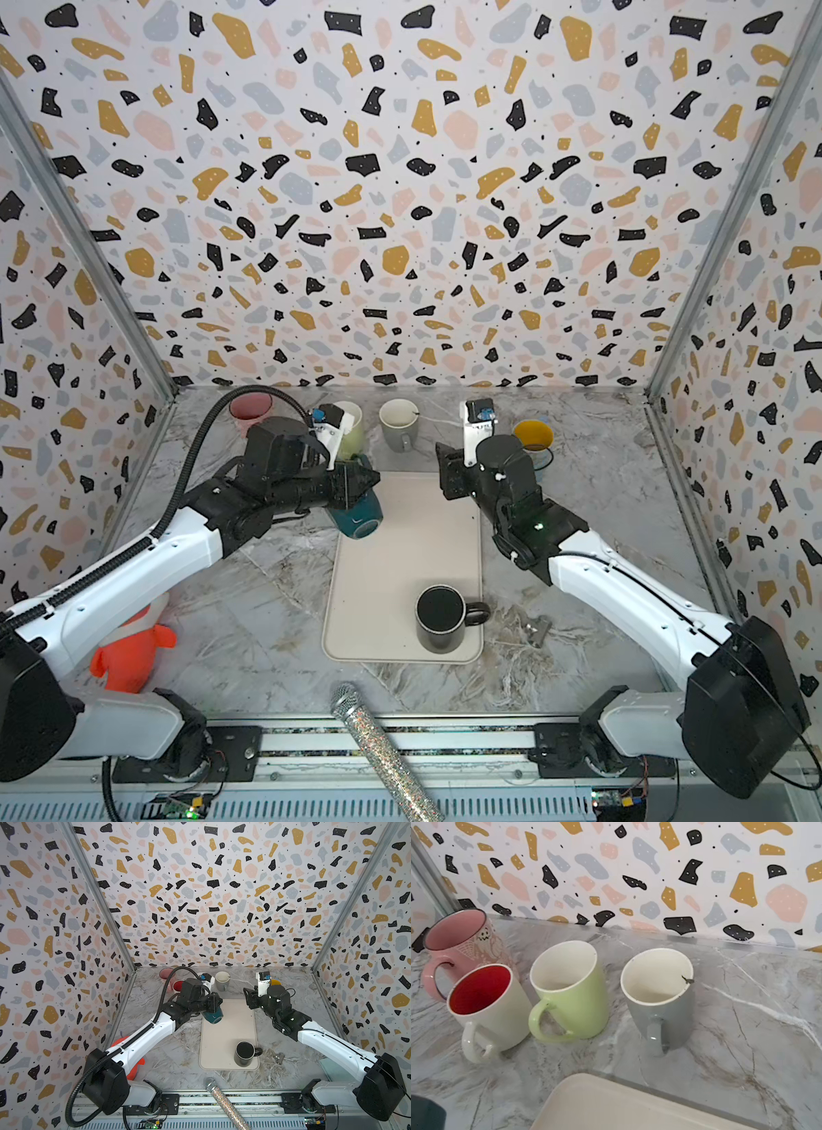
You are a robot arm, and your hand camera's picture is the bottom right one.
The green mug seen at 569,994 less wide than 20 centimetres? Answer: yes
